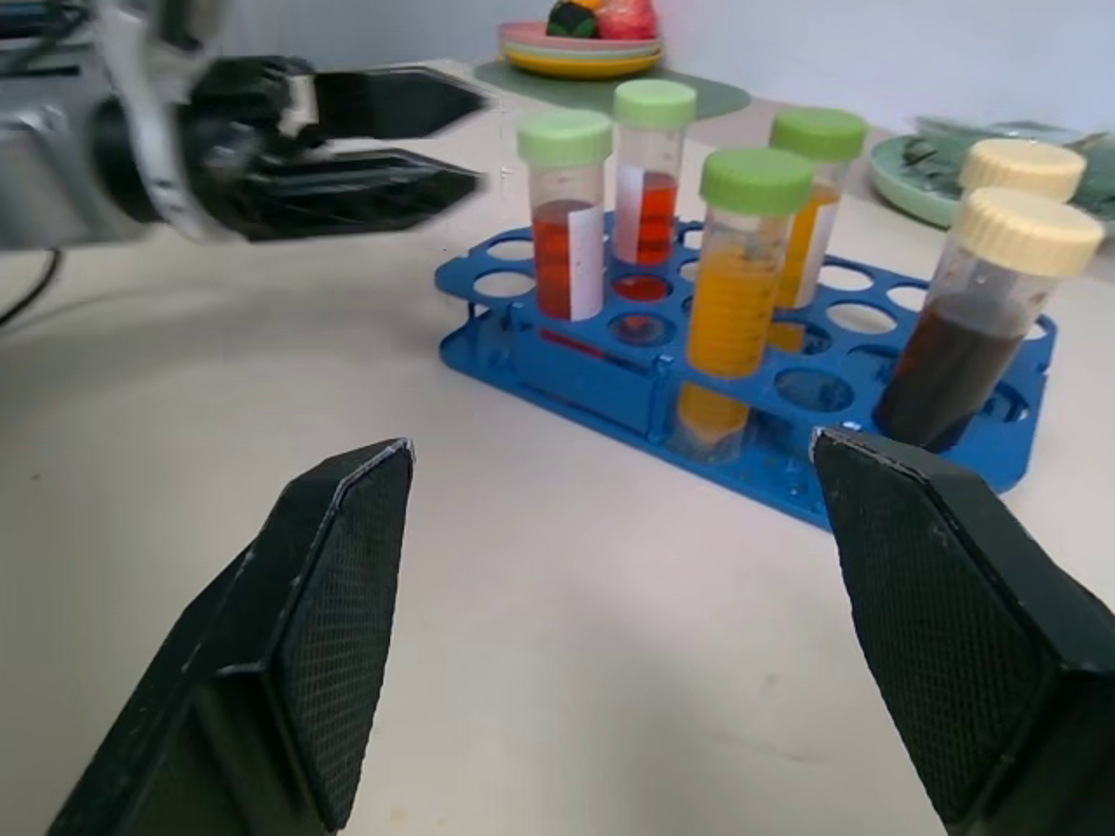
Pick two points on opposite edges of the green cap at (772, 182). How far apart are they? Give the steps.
True size ~ 3.2 cm
Edges: (702, 182), (812, 182)
Size in the image = 812 - 702 = 110 px
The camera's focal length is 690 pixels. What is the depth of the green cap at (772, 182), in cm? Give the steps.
Distance = focal length * true size / size in the image = 690 * 3.2 / 110 = 20.1 cm
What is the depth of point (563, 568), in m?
0.234
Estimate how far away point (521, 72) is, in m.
0.818
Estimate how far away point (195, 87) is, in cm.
23.4
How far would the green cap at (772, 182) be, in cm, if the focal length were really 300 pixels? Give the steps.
Distance = focal length * true size / size in the image = 300 * 3.2 / 110 = 8.7 cm
